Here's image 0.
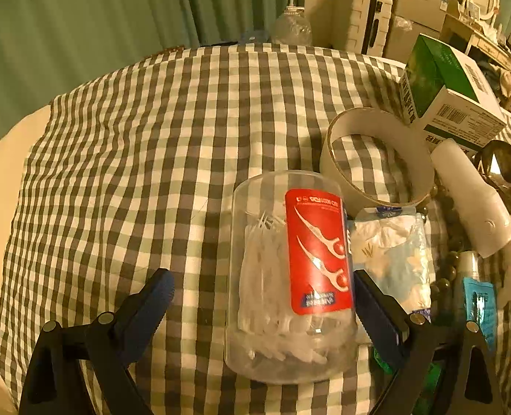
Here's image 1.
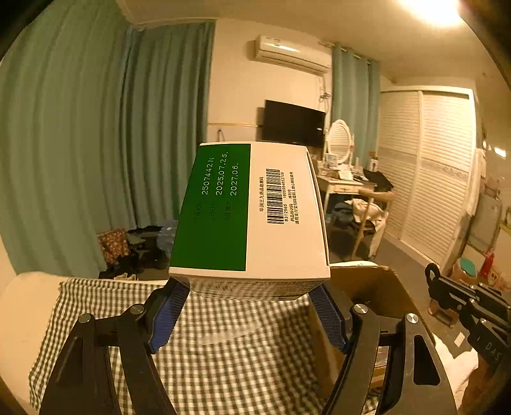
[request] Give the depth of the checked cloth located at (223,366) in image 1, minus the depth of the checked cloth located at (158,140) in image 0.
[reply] 16.1 centimetres.
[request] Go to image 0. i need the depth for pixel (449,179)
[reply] 12.9 centimetres.
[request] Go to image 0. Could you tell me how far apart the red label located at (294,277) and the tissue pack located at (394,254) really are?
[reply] 6.5 centimetres.
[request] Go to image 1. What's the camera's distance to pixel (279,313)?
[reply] 47.1 centimetres.
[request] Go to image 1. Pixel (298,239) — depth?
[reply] 9.5 centimetres.
